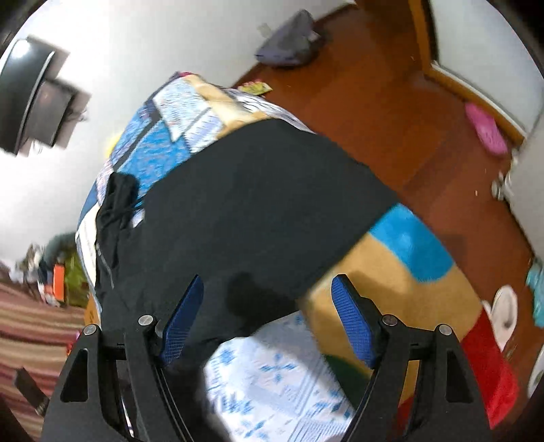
**In this picture, how far from the camera is the spot at [171, 140], in cm? No need to be exact. Use a full sentence.**
The estimated depth of the spot at [171, 140] from the camera is 43cm.

**The spot at [145, 333] and the spot at [124, 259]: how much farther off is the second one, in cm? No need to be exact. Use a full sentence.**
Seen from the camera, the spot at [124, 259] lies further off than the spot at [145, 333] by about 25cm.

**Distance from the spot at [171, 140] to the spot at [145, 333], in cm? No need to be exact. Use a full sentence.**
The segment joining the spot at [145, 333] and the spot at [171, 140] has a length of 47cm.

**How far is it from the spot at [216, 151] over to the spot at [293, 199], in cm? No need to be exact. Use a full sentence.**
The real-world distance between the spot at [216, 151] and the spot at [293, 199] is approximately 12cm.

**Give me the depth of the spot at [103, 240]. [cm] No need to be exact. Use a full sentence.**
The estimated depth of the spot at [103, 240] from the camera is 35cm.

